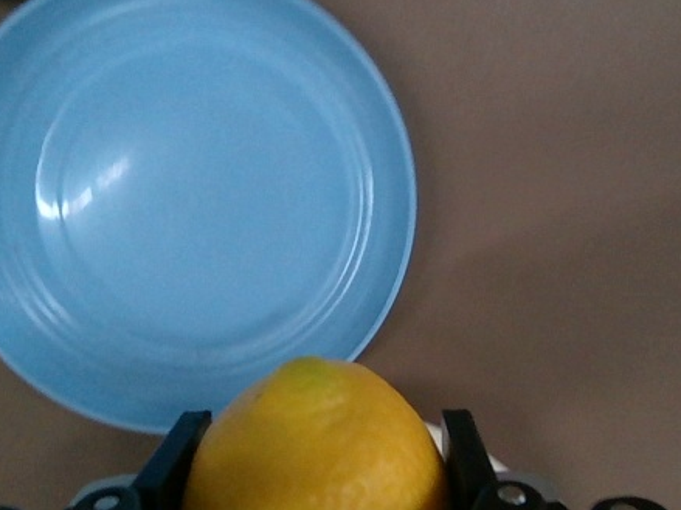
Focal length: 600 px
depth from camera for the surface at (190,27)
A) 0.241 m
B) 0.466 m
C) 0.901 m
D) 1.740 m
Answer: A)
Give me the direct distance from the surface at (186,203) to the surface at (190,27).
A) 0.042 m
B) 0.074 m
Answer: B)
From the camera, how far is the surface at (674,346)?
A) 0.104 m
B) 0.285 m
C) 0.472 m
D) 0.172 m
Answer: B)
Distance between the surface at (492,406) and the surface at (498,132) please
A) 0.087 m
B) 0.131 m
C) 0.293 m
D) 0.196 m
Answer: B)
